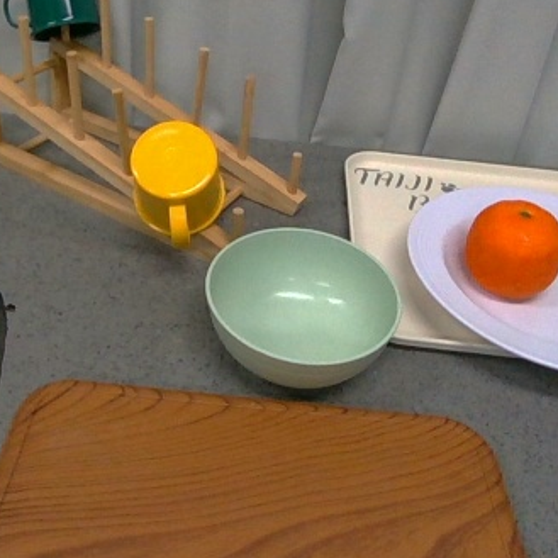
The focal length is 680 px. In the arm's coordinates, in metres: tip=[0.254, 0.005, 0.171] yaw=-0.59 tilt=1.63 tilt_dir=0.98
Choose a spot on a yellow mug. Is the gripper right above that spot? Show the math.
Yellow mug: pixel (177, 173)
Going straight down, the gripper lands: below the image
Gap right in the image ≈ -0.035 m
Gap up in the image ≈ 0.382 m
Image right, in the arm's axes = (cos(yaw), sin(yaw)) = (cos(-0.59), sin(-0.59)) = (0.831, -0.556)
Image up, in the arm's axes = (-sin(yaw), cos(yaw)) = (0.556, 0.831)
Move = gap right · image right + gap up · image up = -0.035 · (0.831, -0.556) + 0.382 · (0.556, 0.831) = (0.183, 0.337) m
Goal = tip + move = (0.254, 0.005) + (0.183, 0.337) = (0.437, 0.342) m
Length of the move = √(0.183² + 0.337²) = 0.383 m
Lined up (within 0.02 m)? 0.383 ≥ 0.02, so no
